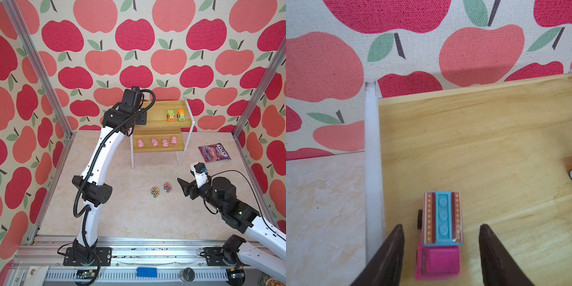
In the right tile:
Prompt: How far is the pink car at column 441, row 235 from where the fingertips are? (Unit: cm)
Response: 0.2 centimeters

